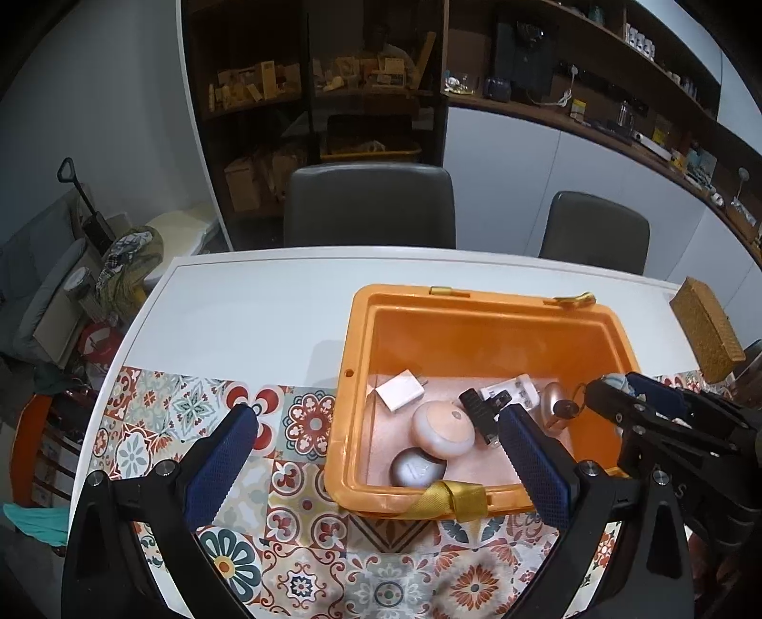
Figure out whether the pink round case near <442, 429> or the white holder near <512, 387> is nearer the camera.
pink round case
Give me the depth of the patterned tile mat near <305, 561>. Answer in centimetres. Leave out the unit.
22.9
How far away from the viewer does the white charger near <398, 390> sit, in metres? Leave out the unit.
0.327
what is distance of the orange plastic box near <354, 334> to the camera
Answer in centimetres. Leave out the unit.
24.1
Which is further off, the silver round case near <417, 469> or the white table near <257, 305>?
white table
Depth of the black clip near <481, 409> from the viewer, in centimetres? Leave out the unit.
30.0
